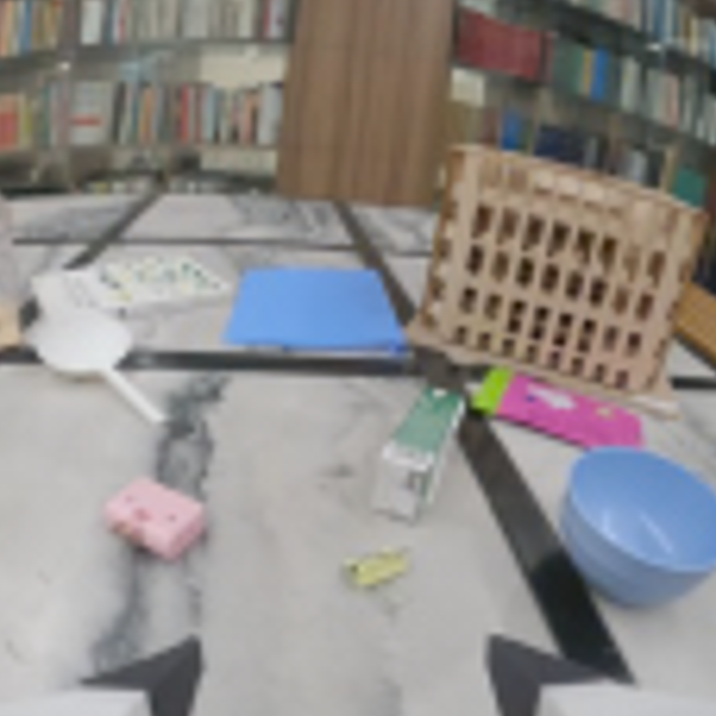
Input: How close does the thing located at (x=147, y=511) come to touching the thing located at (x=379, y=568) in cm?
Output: 11 cm
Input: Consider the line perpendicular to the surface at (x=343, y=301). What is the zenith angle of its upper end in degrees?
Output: 3 deg
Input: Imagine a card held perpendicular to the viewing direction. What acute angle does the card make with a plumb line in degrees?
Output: 25 deg
